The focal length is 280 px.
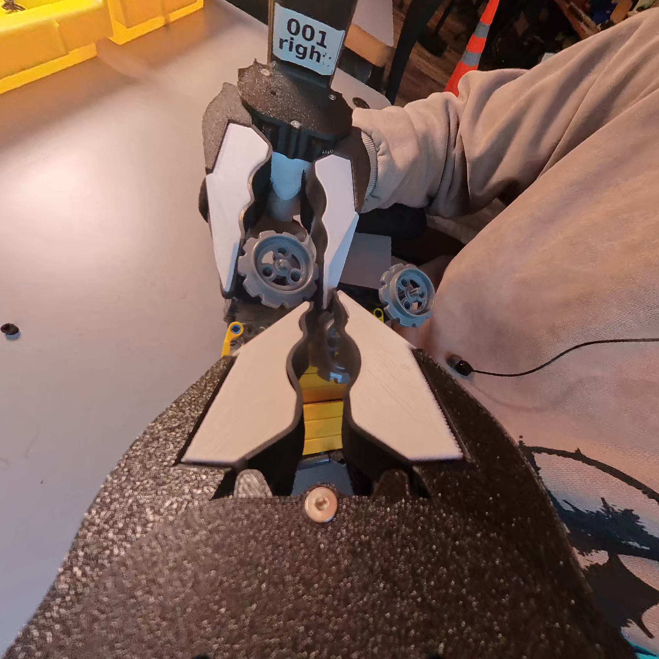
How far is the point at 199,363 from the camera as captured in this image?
0.226 m

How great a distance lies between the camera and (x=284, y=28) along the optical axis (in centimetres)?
15.7

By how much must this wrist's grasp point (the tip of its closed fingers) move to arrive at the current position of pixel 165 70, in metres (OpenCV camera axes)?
(-0.200, -0.301, 0.184)

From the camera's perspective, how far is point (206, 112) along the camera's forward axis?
15.3 centimetres

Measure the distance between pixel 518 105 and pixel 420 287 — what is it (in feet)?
0.882

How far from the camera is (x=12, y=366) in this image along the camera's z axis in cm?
18.1

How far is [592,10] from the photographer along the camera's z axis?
320.8cm

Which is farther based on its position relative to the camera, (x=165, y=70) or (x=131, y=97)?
(x=165, y=70)

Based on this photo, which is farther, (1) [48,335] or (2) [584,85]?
(2) [584,85]

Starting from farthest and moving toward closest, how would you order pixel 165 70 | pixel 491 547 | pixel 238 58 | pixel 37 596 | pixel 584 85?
pixel 238 58 > pixel 165 70 > pixel 584 85 > pixel 37 596 > pixel 491 547

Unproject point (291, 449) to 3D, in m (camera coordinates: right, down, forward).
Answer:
(-0.010, 0.031, 0.071)

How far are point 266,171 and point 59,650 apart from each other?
0.182 meters

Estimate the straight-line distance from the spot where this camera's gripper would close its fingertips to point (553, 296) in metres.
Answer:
0.176

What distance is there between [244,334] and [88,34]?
367 mm

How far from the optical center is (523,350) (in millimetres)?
211

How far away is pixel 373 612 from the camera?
4.0 centimetres

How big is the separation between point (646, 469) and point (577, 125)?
0.915ft

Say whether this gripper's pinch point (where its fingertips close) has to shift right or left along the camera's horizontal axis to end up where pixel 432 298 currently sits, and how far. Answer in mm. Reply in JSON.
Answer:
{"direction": "right", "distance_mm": 60}

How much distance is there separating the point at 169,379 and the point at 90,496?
8.1cm

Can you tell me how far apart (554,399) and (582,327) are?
5.2 cm

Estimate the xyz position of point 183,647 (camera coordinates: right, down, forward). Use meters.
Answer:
(-0.020, 0.043, 0.037)

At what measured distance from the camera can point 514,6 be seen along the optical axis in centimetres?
240.8

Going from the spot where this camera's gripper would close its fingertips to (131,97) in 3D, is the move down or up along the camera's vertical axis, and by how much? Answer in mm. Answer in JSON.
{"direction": "up", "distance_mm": 238}

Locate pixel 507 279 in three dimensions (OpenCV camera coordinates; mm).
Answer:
(153, -43, 237)

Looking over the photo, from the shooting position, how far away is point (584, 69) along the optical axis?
0.813ft

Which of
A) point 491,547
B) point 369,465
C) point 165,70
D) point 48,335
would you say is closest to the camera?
point 491,547

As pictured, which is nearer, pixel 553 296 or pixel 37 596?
pixel 37 596
